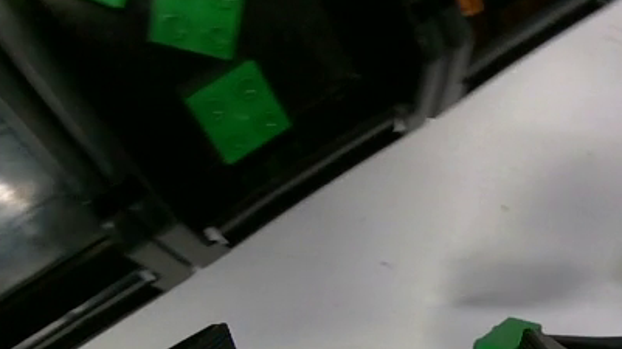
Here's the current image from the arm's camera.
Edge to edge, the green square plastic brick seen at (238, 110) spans 1.2 in.
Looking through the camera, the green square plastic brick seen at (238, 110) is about 9.7 in away.
